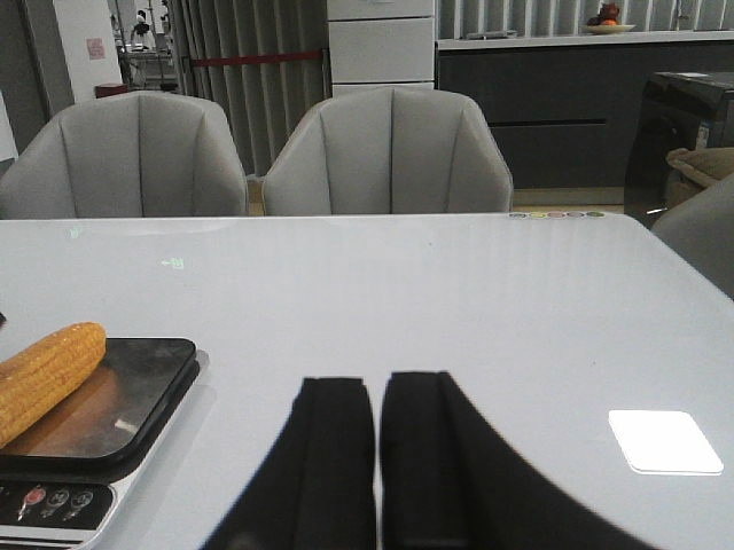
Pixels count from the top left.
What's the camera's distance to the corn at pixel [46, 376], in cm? 37.5 cm
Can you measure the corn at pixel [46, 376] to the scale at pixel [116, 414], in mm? 51 mm
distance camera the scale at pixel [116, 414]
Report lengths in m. 0.379 m
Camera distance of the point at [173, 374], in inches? 16.5 in
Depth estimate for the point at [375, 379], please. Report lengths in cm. 47.0 cm
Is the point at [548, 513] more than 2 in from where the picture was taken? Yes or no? yes
